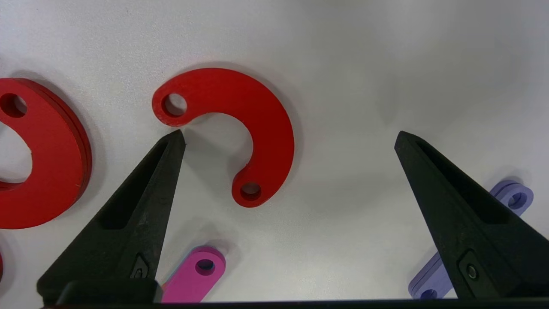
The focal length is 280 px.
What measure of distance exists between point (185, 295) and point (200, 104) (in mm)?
99

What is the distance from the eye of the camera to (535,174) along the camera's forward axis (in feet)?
0.490

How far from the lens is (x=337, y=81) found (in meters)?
0.125

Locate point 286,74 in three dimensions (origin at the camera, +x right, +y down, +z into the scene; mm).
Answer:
(6, -34, 122)

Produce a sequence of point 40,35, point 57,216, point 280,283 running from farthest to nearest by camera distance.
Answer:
point 280,283 > point 57,216 > point 40,35

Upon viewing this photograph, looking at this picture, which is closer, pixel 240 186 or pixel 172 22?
pixel 172 22

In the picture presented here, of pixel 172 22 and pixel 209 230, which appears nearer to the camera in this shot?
pixel 172 22

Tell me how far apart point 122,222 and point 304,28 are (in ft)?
0.327

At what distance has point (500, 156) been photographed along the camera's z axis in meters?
0.144

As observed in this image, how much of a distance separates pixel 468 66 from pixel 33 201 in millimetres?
208

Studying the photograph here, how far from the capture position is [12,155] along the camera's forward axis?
122 millimetres

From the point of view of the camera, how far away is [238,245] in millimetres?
147

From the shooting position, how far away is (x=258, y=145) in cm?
12.5

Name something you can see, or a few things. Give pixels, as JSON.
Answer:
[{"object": "loose red half-ring", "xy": [267, 126]}]

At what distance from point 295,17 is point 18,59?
0.114 m

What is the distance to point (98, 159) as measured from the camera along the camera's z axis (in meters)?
0.126

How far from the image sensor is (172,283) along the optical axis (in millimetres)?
139

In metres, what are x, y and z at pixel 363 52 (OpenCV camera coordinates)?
(0.041, -0.044, 0.122)
